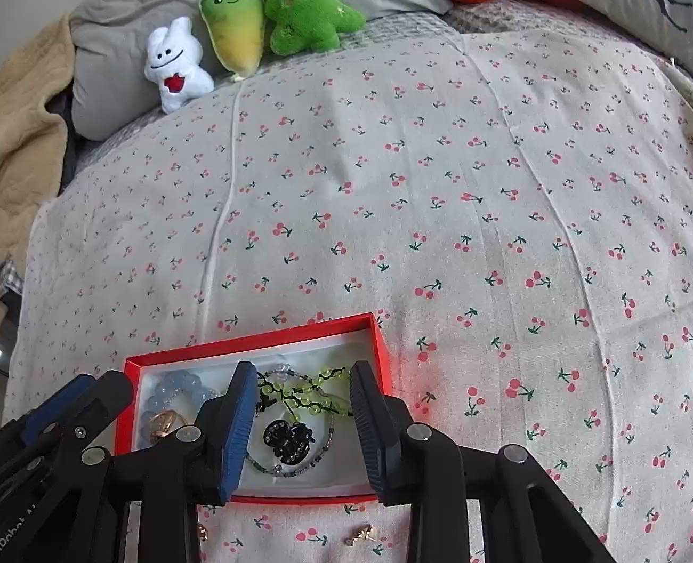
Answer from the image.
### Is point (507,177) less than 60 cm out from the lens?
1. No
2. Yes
2.

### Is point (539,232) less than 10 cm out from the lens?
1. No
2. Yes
1.

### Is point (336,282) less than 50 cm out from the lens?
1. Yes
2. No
1.

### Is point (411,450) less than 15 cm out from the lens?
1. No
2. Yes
2.

